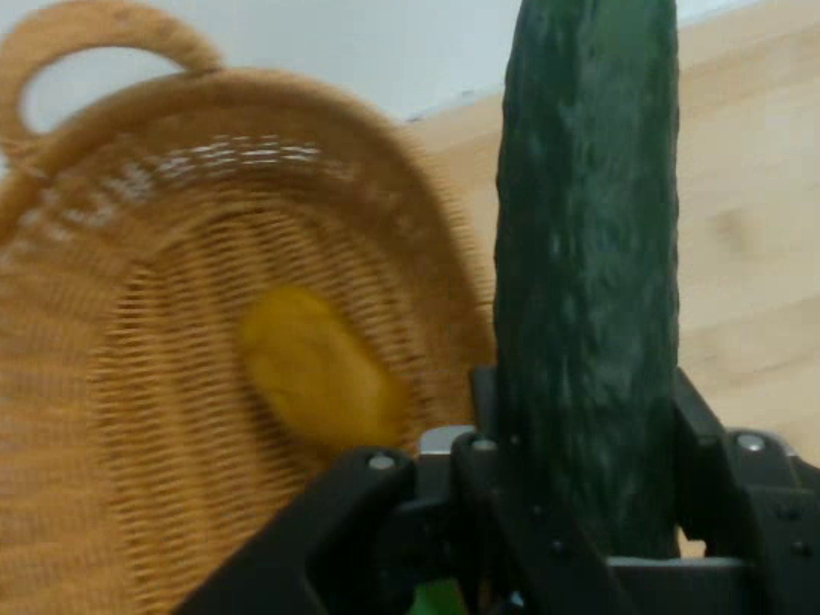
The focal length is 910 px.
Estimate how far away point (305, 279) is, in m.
0.445
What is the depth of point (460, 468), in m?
0.130
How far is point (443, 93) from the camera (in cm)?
47.4
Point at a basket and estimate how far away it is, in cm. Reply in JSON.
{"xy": [109, 388], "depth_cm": 44.7}
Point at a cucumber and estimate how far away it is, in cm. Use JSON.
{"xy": [590, 221], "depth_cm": 14.6}
